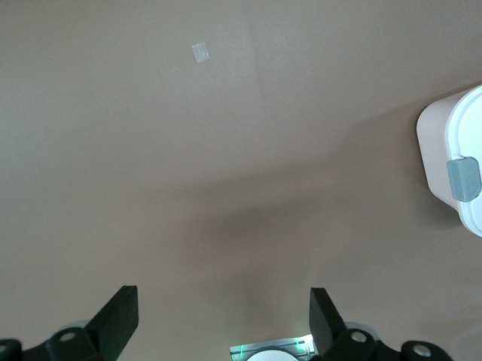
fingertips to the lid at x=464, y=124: Right: 314 millimeters, then up: 123 millimeters, then forward: 246 millimeters.
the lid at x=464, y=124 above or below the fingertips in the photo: Above.
